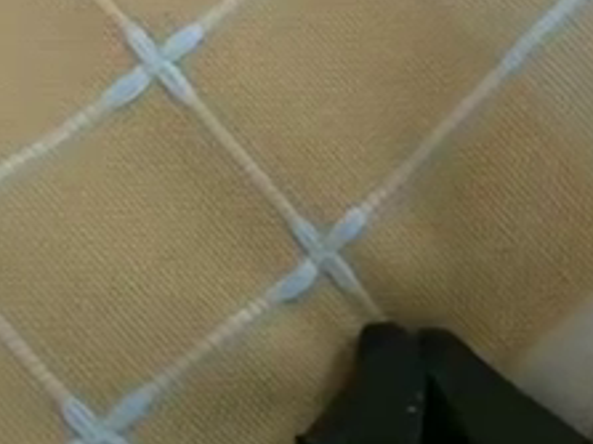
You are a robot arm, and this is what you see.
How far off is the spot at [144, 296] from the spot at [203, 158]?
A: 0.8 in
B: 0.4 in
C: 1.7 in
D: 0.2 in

A

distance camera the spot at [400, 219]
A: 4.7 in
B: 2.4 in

A

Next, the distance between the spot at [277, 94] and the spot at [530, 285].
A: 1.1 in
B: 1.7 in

B

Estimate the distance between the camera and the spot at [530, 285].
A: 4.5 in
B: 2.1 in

A

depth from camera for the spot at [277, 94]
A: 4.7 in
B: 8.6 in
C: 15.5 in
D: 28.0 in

A

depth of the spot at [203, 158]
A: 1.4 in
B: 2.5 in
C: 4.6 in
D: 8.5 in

C

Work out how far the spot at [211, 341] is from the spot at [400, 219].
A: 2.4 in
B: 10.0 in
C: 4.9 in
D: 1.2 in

D

